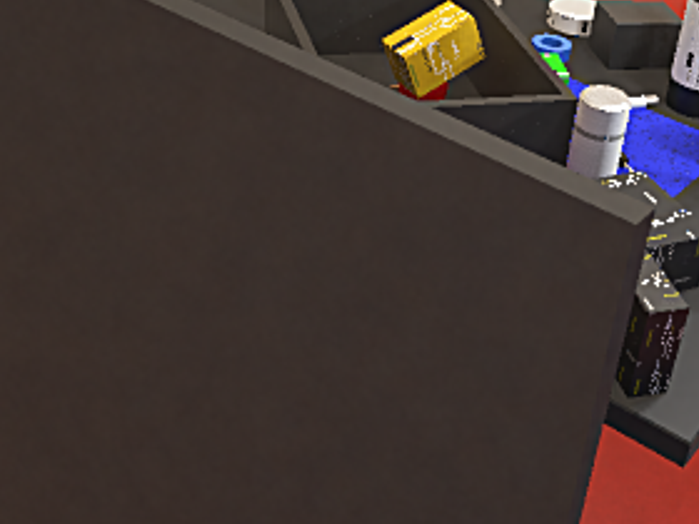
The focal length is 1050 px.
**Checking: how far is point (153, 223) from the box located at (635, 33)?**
86.8cm.

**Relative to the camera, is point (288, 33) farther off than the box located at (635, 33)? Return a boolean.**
False

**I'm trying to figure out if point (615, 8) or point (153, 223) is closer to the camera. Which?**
Point (153, 223).

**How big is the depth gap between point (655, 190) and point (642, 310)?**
19.5cm.

